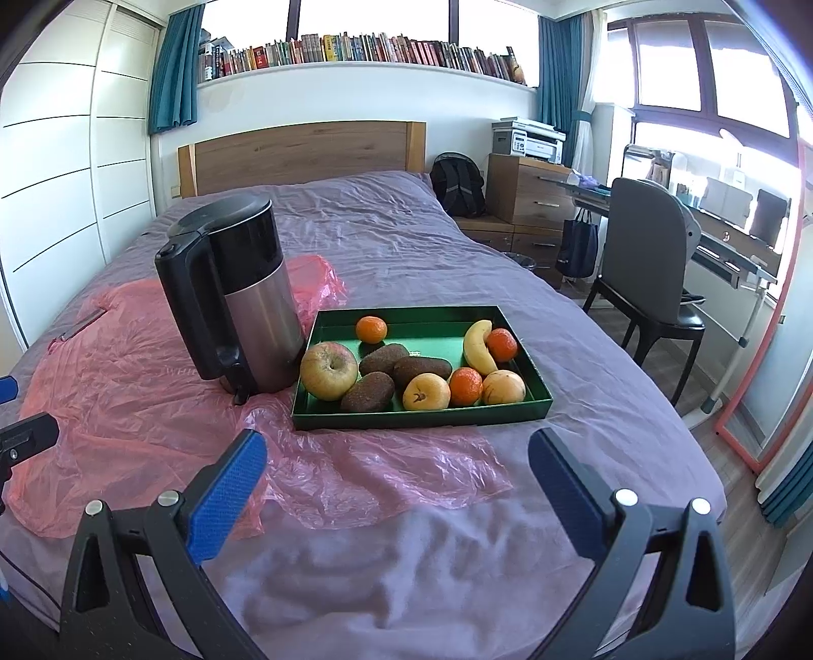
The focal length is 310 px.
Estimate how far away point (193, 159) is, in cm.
138.4
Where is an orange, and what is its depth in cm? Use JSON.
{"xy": [464, 384], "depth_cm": 34.6}
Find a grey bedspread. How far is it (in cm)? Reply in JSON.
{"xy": [481, 581], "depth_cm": 18.6}
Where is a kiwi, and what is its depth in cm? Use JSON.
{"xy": [371, 395], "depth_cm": 33.9}
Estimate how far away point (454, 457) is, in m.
0.284
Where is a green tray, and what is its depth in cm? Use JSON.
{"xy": [427, 331], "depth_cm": 49.3}
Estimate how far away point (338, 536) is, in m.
0.215
